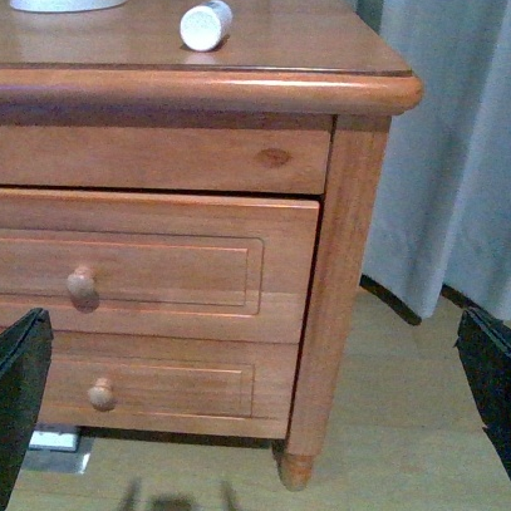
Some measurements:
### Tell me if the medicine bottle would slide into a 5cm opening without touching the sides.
yes

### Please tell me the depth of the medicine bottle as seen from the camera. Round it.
35cm

